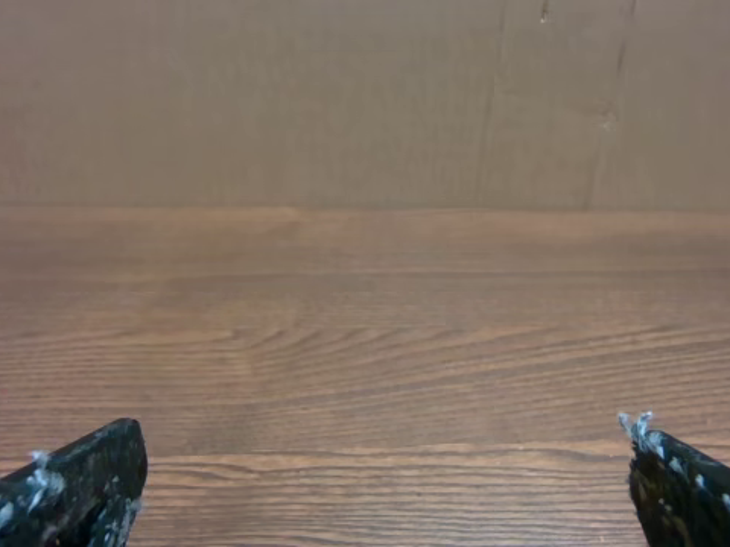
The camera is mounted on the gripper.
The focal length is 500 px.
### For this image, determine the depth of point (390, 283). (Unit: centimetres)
approximately 46.2 centimetres

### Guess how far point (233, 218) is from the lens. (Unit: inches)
approximately 23.1 inches

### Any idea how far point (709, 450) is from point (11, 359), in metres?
approximately 0.481 metres

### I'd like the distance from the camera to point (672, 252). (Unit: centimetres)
approximately 51.8 centimetres

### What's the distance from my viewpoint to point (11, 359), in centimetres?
approximately 37.5 centimetres

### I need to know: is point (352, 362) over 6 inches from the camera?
yep

